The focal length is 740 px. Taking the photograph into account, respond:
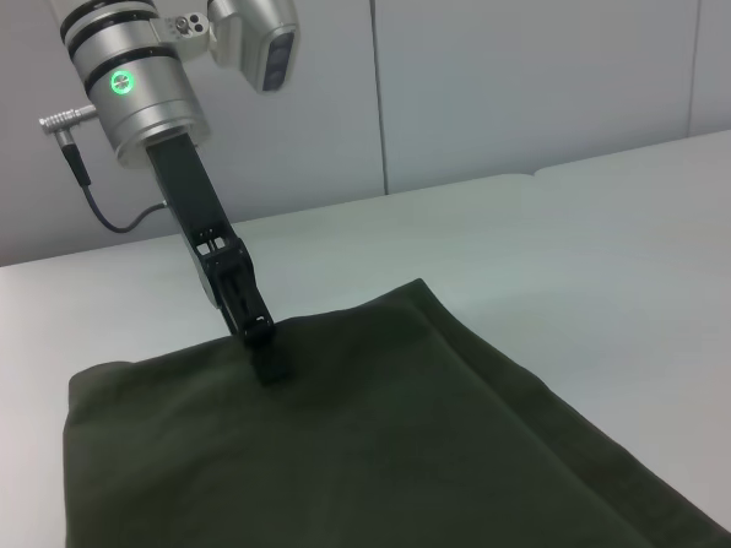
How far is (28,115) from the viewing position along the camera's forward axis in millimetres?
690

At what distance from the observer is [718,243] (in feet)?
1.989

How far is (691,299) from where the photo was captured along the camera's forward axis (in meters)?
0.523

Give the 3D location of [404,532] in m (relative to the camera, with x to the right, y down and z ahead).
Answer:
(0.017, 0.117, 0.338)

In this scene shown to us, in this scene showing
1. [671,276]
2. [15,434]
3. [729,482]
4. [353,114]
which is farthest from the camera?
[353,114]

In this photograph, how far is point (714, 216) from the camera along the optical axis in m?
0.661

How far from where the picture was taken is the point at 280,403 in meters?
0.437

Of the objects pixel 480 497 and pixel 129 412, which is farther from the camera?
pixel 129 412

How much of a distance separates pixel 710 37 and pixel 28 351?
31.49 inches

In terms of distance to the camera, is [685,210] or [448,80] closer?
[685,210]

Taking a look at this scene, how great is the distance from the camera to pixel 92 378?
1.620 ft

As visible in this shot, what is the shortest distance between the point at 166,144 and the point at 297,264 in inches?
9.96

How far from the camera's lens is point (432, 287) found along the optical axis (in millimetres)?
582

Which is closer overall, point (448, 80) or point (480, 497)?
point (480, 497)

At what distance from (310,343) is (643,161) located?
511 millimetres

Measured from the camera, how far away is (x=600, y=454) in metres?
0.374

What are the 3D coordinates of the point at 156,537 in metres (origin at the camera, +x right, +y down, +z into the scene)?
(-0.097, 0.123, 0.350)

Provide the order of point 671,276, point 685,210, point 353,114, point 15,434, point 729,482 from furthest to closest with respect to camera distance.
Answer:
point 353,114
point 685,210
point 671,276
point 15,434
point 729,482

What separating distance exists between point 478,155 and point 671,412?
0.488 m

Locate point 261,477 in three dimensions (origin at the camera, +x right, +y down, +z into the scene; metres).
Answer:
(-0.053, 0.103, 0.379)

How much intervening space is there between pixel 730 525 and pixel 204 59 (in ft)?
1.957

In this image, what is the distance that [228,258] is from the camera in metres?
0.428

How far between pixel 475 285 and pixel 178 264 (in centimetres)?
27.5
